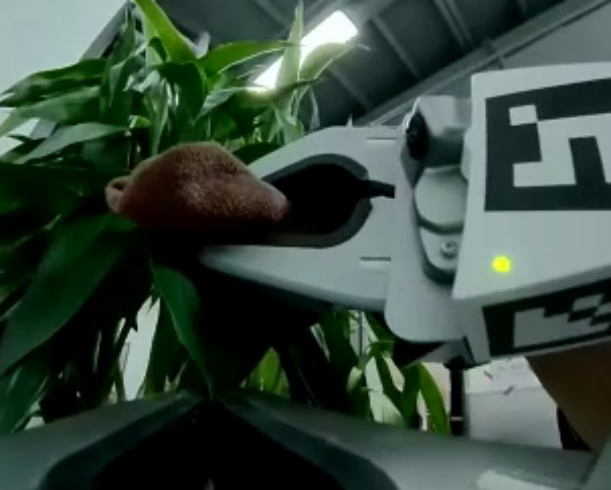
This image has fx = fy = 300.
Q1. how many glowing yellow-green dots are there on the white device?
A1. just one

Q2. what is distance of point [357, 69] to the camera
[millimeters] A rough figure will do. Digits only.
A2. 2144

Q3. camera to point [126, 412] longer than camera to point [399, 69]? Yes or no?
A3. No.

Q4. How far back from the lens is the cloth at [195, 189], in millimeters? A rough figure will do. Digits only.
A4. 125

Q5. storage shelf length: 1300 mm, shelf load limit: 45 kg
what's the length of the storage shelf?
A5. 1300 mm

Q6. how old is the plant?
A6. can't tell the plant's age from a photo.

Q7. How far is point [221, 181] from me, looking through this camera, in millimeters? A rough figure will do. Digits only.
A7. 134

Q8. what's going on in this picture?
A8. a pale gripper with black and white marker patterns on it is holding a brownish fuzzy item in front of a leafy green plant, under a ceiling with a bright light.

